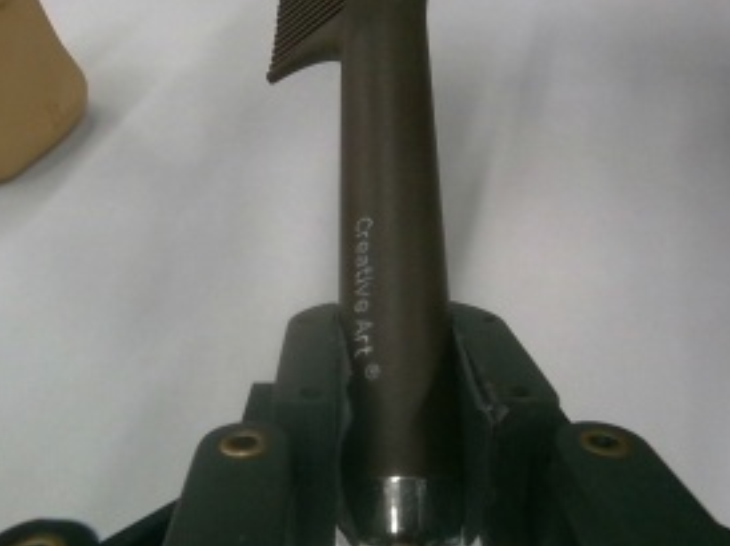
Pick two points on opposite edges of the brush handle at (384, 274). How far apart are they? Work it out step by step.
Physical size ≈ 1.5 cm
Edge pixels: (341, 275), (445, 273)
Apparent size = √((445 - 341)² + (275 - 273)²) = 104 px
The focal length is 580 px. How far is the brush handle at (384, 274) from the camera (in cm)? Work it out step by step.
Distance = focal length × physical size / apparent size = 580 × 1.5 / 104 = 8.4 cm
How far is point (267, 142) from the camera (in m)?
0.251
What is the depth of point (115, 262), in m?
0.208
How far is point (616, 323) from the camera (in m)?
0.198
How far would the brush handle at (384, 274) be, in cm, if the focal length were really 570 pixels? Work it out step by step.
Distance = focal length × physical size / apparent size = 570 × 1.5 / 104 = 8.2 cm
